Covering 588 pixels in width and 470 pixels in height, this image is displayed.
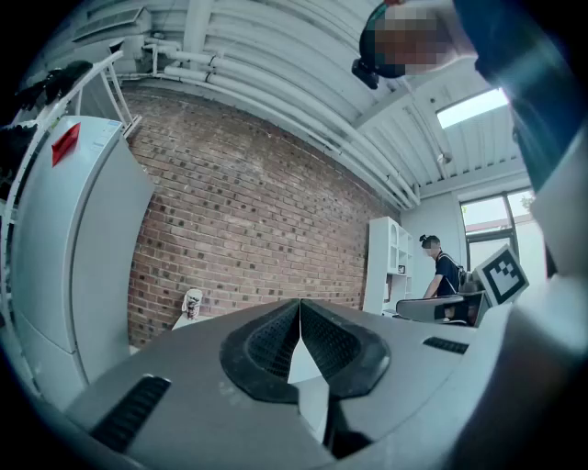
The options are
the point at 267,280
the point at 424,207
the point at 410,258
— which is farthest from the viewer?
the point at 424,207

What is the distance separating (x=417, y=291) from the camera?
1.694 m

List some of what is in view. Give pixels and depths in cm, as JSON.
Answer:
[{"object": "cup", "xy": [193, 302], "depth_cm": 63.3}]

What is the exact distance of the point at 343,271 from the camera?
1377 mm

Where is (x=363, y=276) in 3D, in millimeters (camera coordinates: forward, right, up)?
(1539, 804, -529)

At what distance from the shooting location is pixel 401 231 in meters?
1.644

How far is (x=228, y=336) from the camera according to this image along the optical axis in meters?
0.056

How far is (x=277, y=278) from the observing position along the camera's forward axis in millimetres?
1024

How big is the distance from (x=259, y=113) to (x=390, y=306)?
2885mm

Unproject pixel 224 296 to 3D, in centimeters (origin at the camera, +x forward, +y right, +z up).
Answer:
(82.4, -48.2, -42.4)

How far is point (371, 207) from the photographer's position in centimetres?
182.8

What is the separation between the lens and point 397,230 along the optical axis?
1517 millimetres

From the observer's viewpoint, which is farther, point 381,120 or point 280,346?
point 381,120

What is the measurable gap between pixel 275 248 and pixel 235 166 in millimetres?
710

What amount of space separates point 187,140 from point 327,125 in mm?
1371

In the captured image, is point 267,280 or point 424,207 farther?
point 424,207

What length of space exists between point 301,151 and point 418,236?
2.380 meters

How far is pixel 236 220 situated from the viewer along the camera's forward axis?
36.72 inches
